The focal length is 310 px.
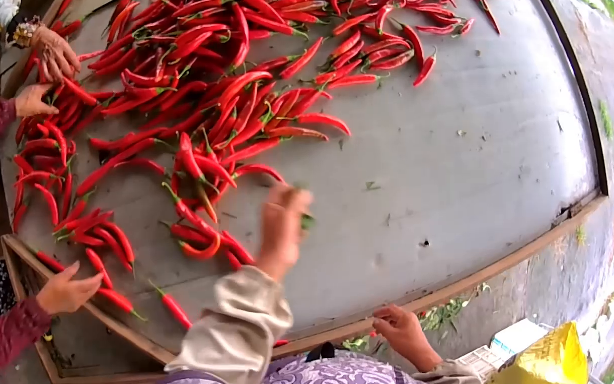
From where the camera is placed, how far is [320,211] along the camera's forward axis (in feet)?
2.093

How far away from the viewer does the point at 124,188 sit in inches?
22.65

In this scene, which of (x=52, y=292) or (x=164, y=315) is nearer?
(x=52, y=292)

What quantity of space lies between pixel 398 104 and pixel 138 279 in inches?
27.19

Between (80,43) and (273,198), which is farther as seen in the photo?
(80,43)

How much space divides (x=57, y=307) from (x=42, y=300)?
0.117 feet

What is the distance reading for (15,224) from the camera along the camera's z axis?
0.537 metres

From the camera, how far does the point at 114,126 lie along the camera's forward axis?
1.946ft

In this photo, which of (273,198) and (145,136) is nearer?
(273,198)

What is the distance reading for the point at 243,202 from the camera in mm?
615

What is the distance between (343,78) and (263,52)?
181mm

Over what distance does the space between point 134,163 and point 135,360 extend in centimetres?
45.5

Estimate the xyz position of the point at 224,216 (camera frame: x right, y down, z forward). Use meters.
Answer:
(-0.169, 0.049, 0.619)

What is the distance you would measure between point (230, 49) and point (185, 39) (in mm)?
97

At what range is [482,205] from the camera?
27.28 inches

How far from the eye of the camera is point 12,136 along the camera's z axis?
0.542 metres

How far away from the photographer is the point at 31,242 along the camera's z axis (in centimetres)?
54.2

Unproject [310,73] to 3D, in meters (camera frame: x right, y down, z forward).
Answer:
(0.014, -0.255, 0.638)

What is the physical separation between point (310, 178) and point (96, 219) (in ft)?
1.552

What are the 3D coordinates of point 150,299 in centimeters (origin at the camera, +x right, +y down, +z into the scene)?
(-33.4, 23.4, 58.1)

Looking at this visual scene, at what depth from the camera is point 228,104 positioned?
58.2 centimetres
